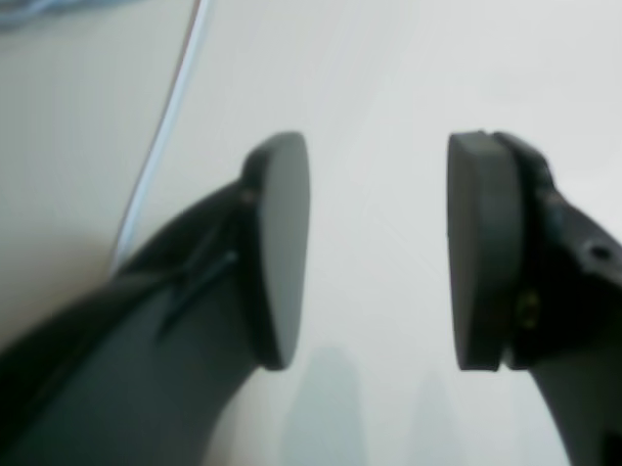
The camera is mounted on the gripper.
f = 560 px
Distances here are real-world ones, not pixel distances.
direct distance point column 326, row 451–point column 346, row 456 ... 7 millimetres
point column 426, row 216 range from camera ... 213 millimetres
point column 426, row 216 distance from point column 385, row 254 ... 22 millimetres
point column 385, row 254 vs point column 249, row 79 nearer ... point column 385, row 254
point column 615, row 107 observed depth ... 210 millimetres
estimated depth of point column 210, row 86 ... 251 millimetres
point column 346, row 456 depth estimate ... 194 millimetres
